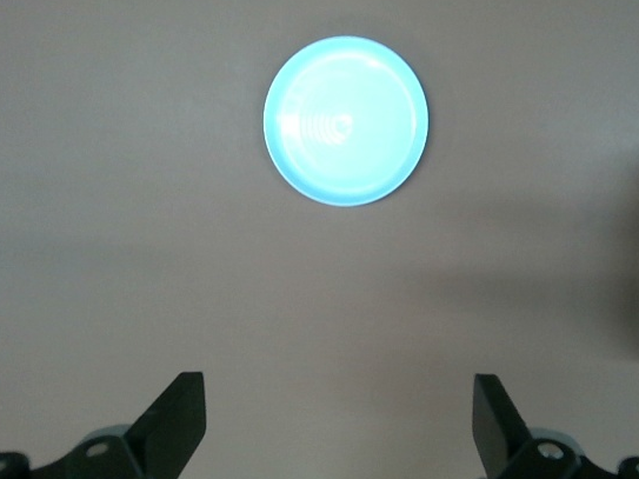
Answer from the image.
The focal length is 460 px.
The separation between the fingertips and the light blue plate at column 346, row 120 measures 40.3 cm.
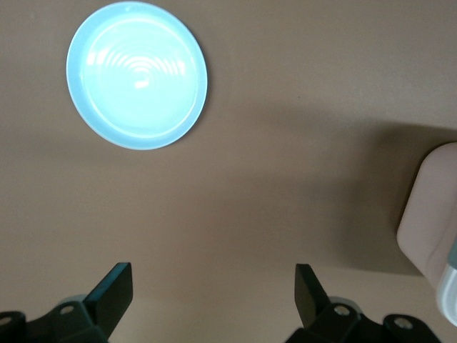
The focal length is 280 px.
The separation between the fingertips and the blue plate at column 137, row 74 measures 31.3 cm.
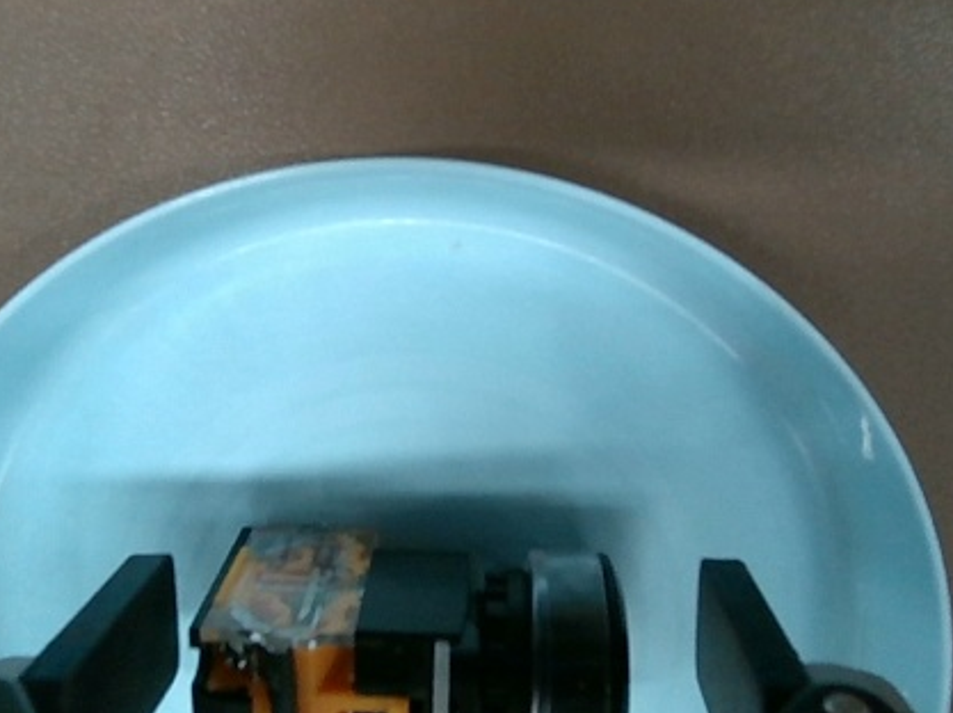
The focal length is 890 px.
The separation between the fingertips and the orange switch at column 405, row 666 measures 3.2 cm.
